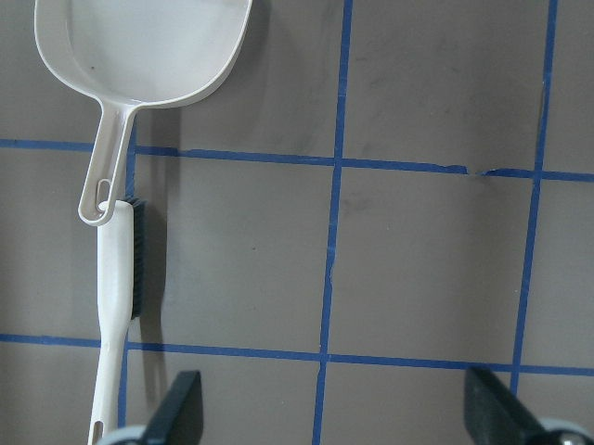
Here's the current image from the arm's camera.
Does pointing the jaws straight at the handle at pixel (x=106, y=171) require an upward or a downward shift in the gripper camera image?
up
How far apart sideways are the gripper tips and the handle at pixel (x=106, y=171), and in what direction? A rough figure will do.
left 207 mm
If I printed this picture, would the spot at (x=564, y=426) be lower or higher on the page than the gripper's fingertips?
lower
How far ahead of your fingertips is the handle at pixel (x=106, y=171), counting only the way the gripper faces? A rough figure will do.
about 281 mm
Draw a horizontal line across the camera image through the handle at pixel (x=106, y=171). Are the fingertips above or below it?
below
